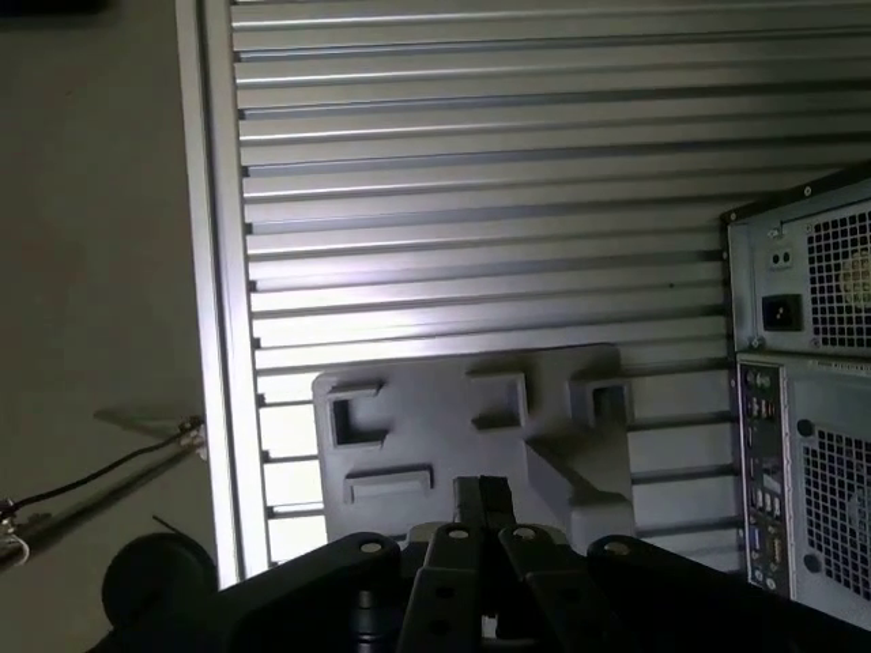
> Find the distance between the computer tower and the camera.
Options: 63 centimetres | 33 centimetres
33 centimetres
